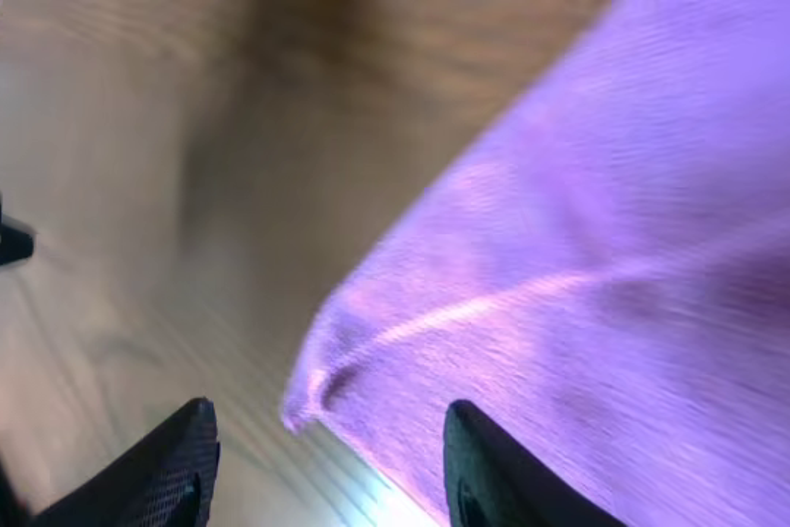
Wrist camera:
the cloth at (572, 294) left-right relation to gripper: Right
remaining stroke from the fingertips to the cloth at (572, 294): 6.7 cm
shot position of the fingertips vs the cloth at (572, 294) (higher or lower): Lower
